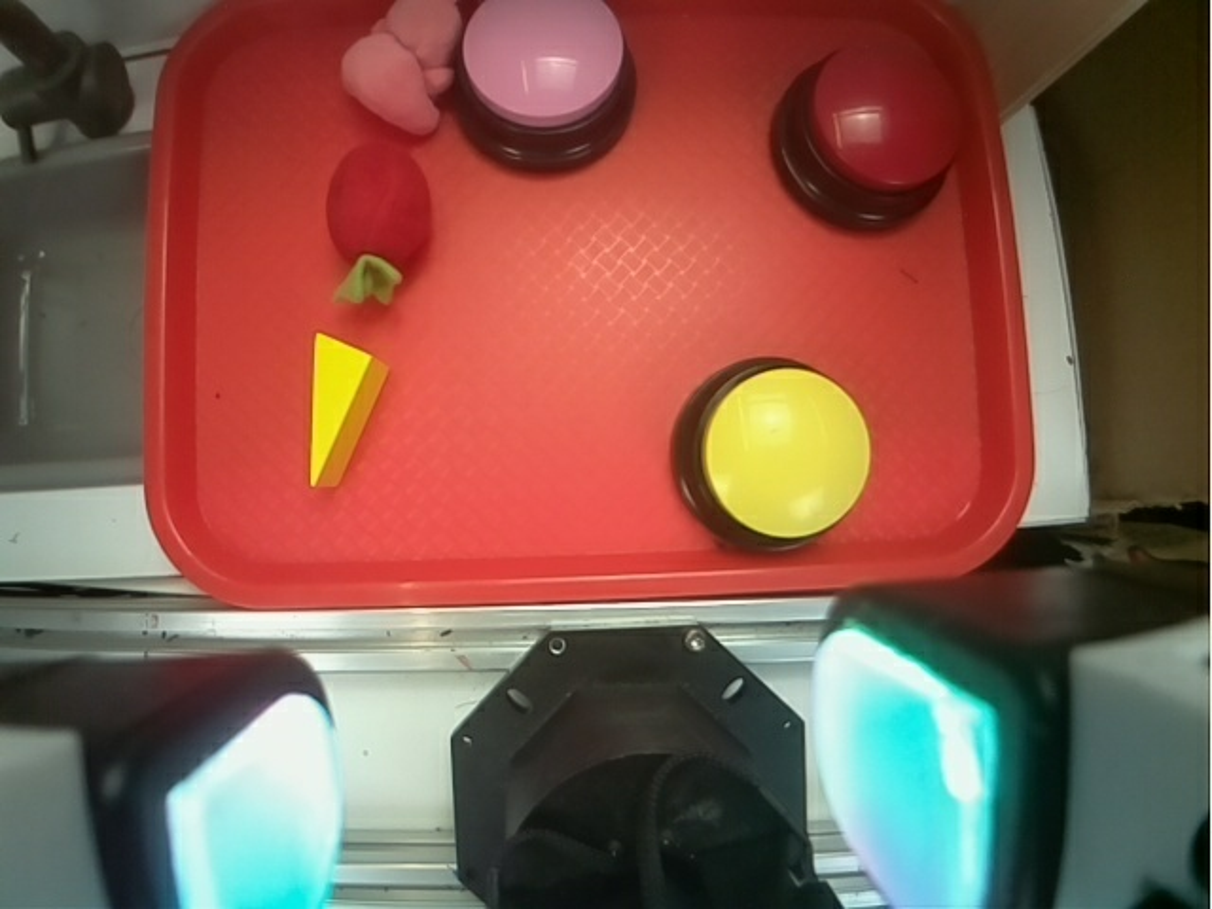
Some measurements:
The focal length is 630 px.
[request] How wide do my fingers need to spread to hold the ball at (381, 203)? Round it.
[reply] about 4 cm
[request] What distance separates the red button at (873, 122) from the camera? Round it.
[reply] about 26 cm
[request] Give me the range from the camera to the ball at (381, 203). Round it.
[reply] about 25 cm
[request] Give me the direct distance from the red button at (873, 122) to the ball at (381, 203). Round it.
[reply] about 21 cm
